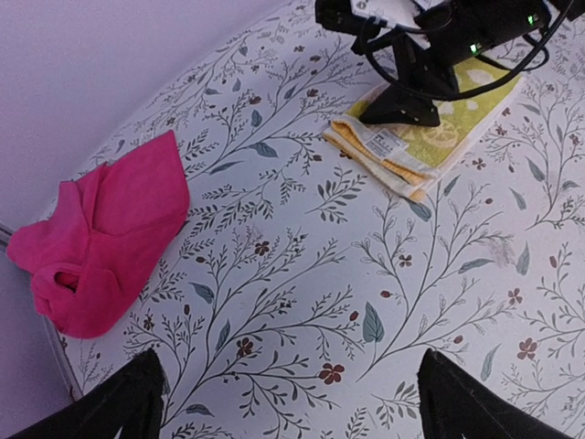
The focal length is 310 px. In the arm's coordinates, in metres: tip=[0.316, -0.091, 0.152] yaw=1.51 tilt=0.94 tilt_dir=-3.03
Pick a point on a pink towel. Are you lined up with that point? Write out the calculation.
Pink towel: pixel (90, 256)
Spot straight below the gripper: (335, 367)
Error right in the picture ≈ -0.253 m
Error up in the picture ≈ 0.098 m
Picture right, in the arm's axes = (cos(yaw), sin(yaw)) = (cos(1.51), sin(1.51)) = (0.061, 0.998)
Picture up, in the arm's axes = (-sin(yaw), cos(yaw)) = (-0.998, 0.061)
Move = error right * picture right + error up * picture up = -0.253 * (0.061, 0.998) + 0.098 * (-0.998, 0.061) = (-0.113, -0.247) m
New position = tip + move = (0.316, -0.091) + (-0.113, -0.247) = (0.203, -0.338) m
Distance to move = sqrt((-0.113)^2 + (-0.247)^2) = 0.272 m
Lined up (within 0.02 m)? 0.272 >= 0.02, so no
